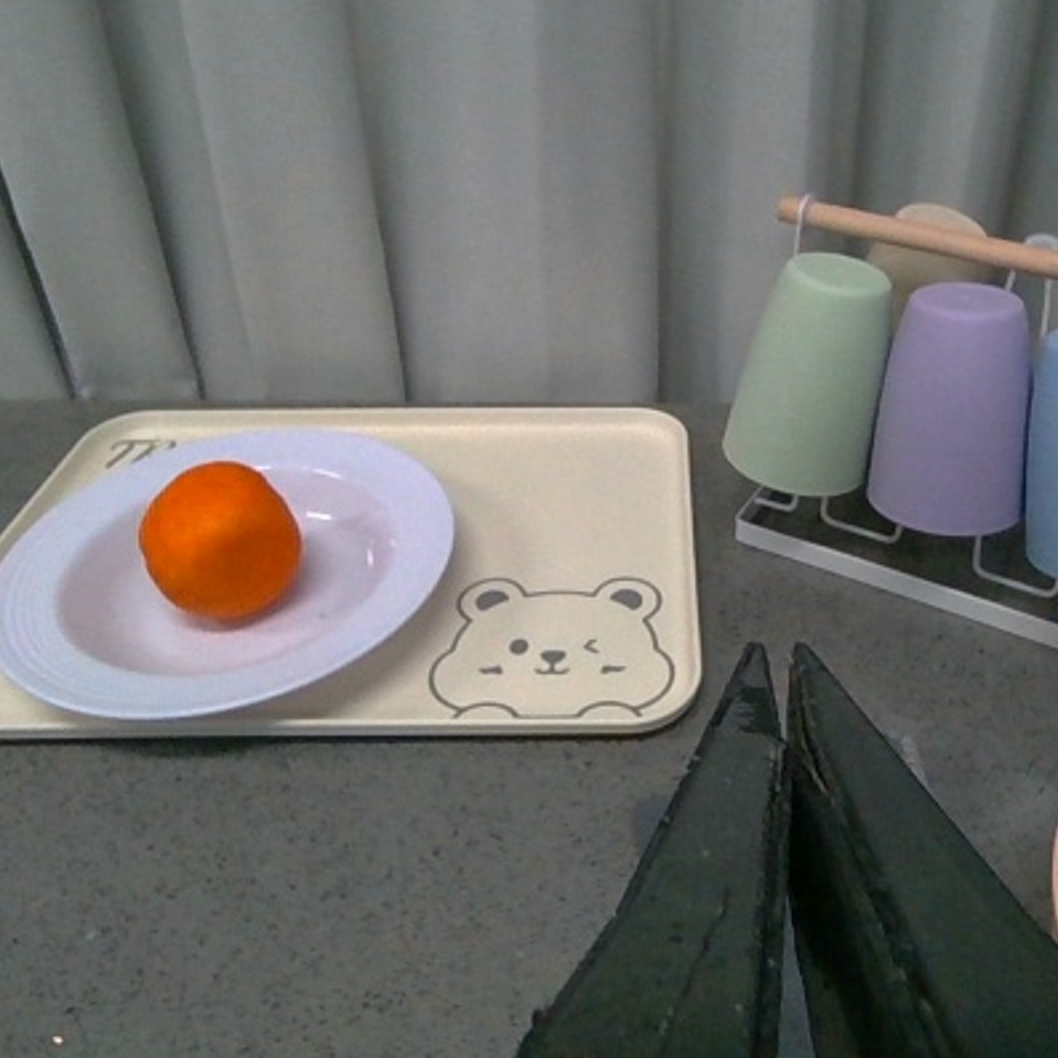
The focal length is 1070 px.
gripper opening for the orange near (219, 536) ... 7.7 centimetres
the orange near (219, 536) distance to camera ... 50.8 centimetres
